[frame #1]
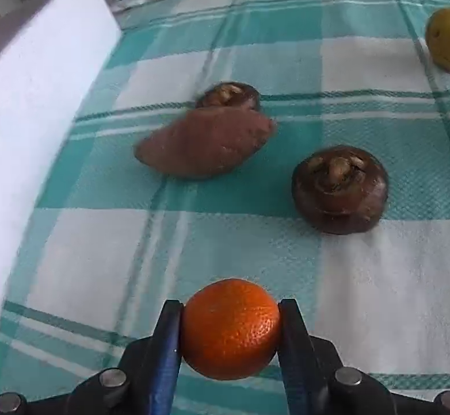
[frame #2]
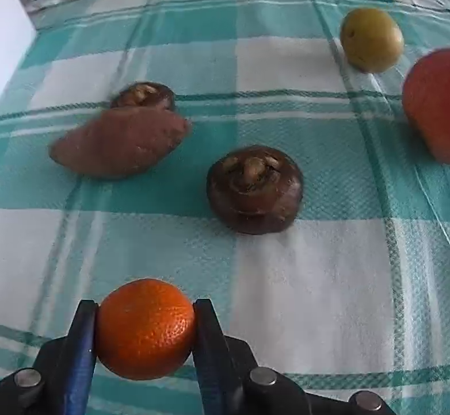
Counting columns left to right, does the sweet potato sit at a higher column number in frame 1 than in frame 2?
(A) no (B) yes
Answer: B
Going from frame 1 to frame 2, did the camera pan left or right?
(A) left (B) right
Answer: B
